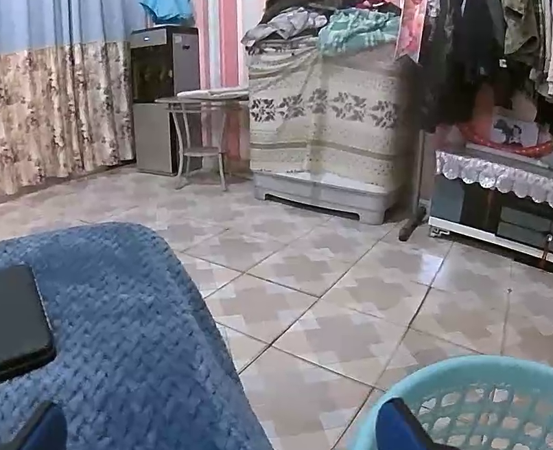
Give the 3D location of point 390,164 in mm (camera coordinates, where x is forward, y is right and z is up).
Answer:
(1938, 540, 292)

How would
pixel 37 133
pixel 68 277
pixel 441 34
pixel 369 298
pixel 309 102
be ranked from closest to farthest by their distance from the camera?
pixel 68 277, pixel 369 298, pixel 441 34, pixel 309 102, pixel 37 133

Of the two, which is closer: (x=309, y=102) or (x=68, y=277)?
(x=68, y=277)

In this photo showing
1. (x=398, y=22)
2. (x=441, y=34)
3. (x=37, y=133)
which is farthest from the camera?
(x=37, y=133)

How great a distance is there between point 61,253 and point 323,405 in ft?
2.347

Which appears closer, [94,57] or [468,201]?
[468,201]

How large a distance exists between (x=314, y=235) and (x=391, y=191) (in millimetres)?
470

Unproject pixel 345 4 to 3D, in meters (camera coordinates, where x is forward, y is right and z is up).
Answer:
(1.893, 0.370, 1.103)

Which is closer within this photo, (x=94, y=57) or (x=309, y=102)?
(x=309, y=102)

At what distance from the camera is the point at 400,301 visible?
4.484 feet

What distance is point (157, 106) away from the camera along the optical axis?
2.722 metres

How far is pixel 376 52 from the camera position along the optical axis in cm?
174.5

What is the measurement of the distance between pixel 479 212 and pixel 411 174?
43.7 centimetres

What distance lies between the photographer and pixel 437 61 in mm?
1559

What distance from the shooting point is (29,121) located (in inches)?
92.20

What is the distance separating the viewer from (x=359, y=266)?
5.231ft

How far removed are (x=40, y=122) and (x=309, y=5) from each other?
5.947 ft

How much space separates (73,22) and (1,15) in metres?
0.524

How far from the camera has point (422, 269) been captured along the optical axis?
1.603 meters

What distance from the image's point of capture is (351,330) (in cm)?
119.3

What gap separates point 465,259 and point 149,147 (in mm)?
2162

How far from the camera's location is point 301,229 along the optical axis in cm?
192.8

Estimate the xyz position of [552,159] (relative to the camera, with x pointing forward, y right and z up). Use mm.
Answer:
(1808, 1414, 381)
